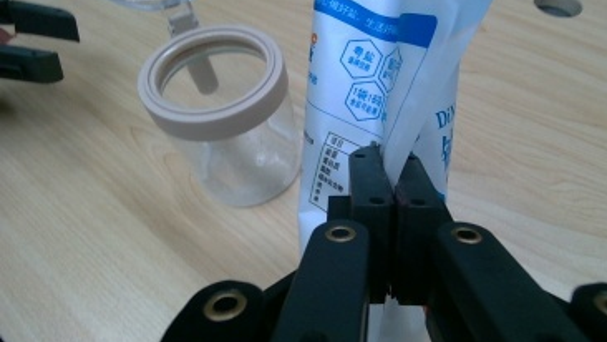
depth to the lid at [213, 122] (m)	0.177
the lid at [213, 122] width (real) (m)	0.075
